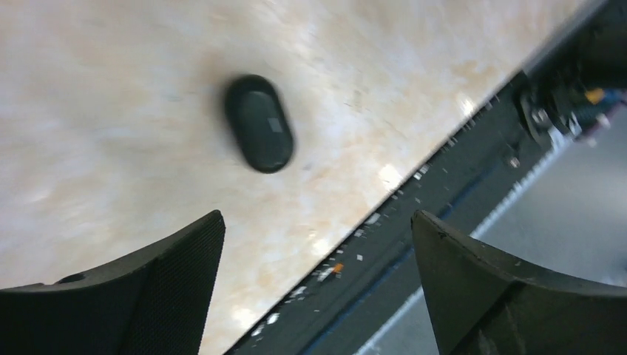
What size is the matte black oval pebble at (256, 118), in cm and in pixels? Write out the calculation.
Physical size ~ 6.4 cm
Endpoints: (239, 78), (280, 170)
Size in the image = sqrt((280 - 239)**2 + (170 - 78)**2) = 101 px
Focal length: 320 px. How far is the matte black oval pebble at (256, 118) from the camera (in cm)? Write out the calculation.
Distance = focal length * physical size / size in the image = 320 * 6.4 / 101 = 20.3 cm
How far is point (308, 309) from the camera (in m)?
0.30
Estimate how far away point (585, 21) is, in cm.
32.2
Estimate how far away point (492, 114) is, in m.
0.31
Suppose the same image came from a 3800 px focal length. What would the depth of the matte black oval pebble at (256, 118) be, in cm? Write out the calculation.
Distance = focal length * physical size / size in the image = 3800 * 6.4 / 101 = 240.8 cm
